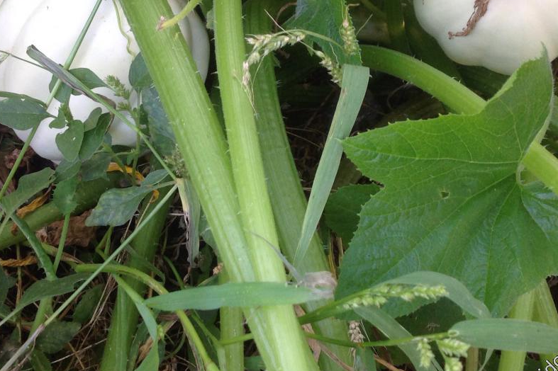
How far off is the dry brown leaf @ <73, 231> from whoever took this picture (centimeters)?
63 centimeters from the camera.

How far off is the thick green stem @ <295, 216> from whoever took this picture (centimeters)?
53 centimeters from the camera.

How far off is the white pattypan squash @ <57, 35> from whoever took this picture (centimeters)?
58 centimeters from the camera.

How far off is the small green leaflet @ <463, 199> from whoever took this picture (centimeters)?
49 centimeters from the camera.

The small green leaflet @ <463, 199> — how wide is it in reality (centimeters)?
Looks like 11 centimeters.

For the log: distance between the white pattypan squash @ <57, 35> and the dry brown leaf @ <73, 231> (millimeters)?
Roughly 122 millimeters.

